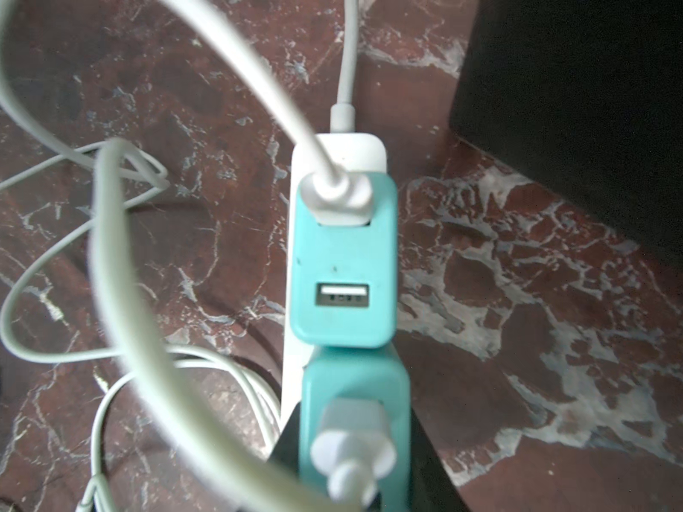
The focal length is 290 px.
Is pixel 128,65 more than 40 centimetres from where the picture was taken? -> no
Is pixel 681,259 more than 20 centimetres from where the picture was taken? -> no
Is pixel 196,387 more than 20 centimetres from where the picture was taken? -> no
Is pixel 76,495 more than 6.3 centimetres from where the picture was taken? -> yes
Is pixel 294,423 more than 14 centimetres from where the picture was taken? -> no
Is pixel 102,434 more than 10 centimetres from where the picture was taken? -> yes
